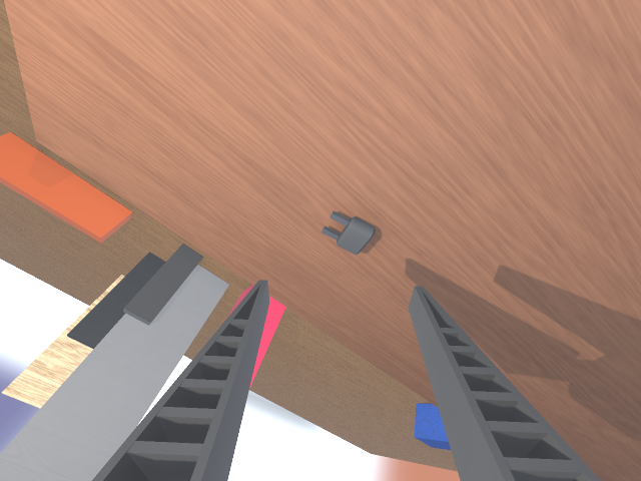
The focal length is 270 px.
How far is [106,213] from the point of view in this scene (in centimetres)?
148.2

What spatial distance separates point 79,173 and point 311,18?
1.875 metres

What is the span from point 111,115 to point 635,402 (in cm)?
63.8

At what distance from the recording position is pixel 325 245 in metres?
0.281

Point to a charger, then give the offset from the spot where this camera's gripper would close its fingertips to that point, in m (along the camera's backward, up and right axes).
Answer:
(352,232), offset (-0.102, 0.034, 0.018)

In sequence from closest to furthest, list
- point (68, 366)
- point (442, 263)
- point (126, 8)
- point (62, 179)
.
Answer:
point (126, 8) < point (442, 263) < point (62, 179) < point (68, 366)

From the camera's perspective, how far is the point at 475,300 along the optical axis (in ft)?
0.887

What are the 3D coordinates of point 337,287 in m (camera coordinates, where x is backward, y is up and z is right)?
(-0.329, -0.058, 0.020)

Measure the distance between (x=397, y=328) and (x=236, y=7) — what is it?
35.5cm

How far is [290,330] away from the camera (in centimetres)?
209.0

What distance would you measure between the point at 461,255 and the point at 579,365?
0.211 m

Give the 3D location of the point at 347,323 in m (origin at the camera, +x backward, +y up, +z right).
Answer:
(-0.386, -0.120, 0.038)

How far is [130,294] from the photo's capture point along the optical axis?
170.4 centimetres

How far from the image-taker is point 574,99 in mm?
140

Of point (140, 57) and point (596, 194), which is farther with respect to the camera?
point (140, 57)

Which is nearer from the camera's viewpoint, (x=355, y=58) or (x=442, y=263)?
(x=355, y=58)

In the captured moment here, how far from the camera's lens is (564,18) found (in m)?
0.121

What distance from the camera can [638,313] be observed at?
22.2cm
